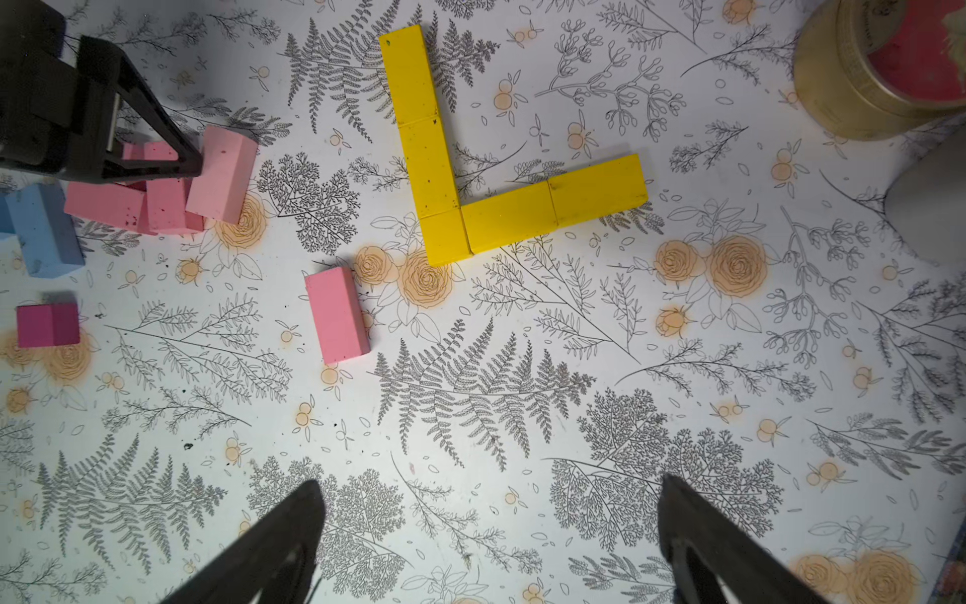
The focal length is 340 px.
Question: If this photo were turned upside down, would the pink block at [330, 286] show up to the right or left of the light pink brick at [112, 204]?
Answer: left

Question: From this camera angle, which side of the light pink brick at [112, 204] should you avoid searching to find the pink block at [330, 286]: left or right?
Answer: left

